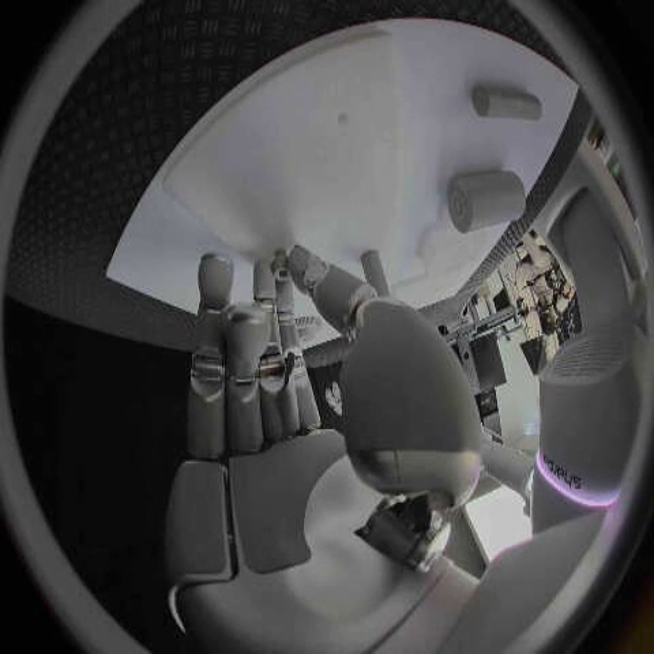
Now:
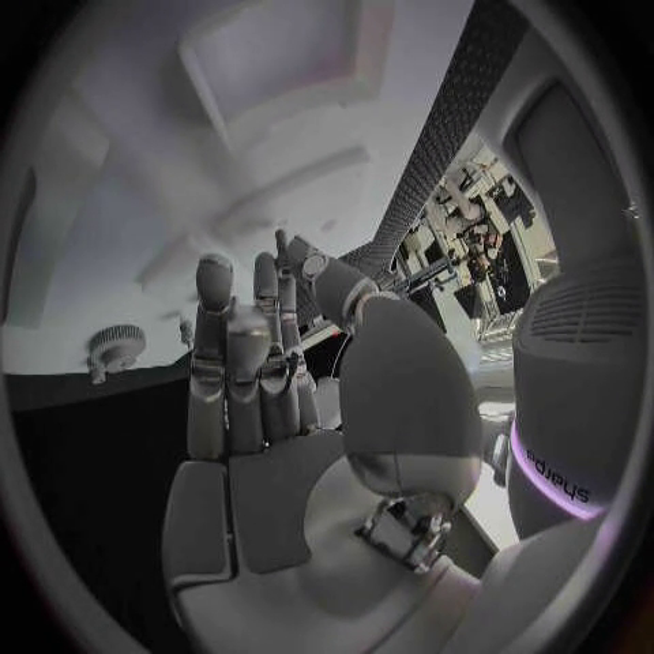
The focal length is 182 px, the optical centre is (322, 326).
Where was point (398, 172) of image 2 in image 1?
[476, 265]
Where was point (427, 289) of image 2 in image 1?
[492, 336]
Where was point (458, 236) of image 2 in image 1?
[528, 284]
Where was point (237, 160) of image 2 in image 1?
[418, 266]
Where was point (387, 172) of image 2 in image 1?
[471, 266]
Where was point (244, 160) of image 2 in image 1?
[420, 266]
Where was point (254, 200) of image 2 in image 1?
[414, 279]
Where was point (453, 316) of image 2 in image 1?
[517, 370]
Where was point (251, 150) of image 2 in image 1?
[424, 264]
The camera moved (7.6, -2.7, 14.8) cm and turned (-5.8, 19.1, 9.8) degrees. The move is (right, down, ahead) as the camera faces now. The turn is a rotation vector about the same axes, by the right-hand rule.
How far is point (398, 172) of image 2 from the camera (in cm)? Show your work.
Same point in image 1: (476, 265)
Lens distortion: too large to triangulate
Depth ≈ 13.7 cm
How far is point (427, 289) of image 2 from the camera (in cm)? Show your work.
Same point in image 1: (492, 336)
Lens distortion: too large to triangulate
Depth ≈ 117.3 cm
